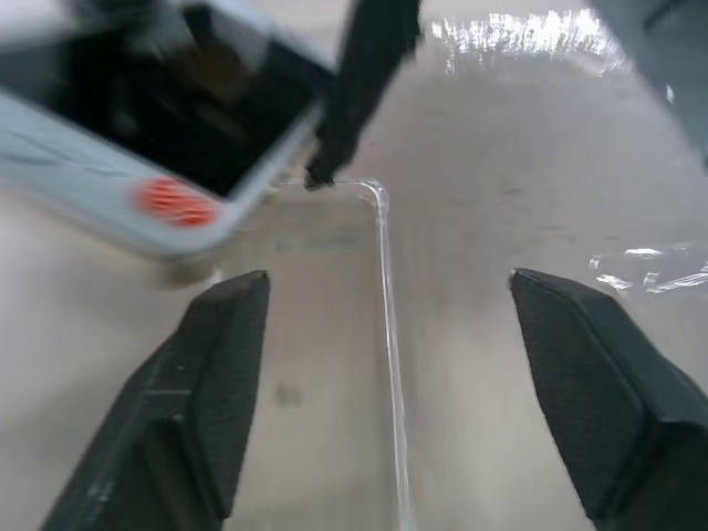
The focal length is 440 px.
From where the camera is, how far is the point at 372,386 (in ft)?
0.412

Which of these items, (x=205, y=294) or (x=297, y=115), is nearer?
(x=205, y=294)

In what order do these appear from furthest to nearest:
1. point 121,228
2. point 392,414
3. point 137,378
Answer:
1. point 392,414
2. point 121,228
3. point 137,378

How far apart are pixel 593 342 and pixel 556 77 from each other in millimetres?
184

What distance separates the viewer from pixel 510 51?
214 mm

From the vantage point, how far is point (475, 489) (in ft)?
0.365

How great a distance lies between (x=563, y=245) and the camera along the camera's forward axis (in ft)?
0.509

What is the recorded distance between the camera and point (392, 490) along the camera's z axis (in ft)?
0.367

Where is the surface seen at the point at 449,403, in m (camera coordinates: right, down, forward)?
(0.027, 0.039, 0.122)

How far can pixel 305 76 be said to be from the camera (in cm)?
12.6

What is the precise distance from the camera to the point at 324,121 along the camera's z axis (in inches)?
4.05

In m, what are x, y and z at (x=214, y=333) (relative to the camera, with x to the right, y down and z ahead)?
(-0.022, 0.011, 0.069)

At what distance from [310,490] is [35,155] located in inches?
3.94

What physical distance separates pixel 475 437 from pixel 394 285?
0.167ft

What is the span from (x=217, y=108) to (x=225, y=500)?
9.3 cm

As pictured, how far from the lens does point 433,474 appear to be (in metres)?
0.114

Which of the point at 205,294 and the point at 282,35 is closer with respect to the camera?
the point at 205,294
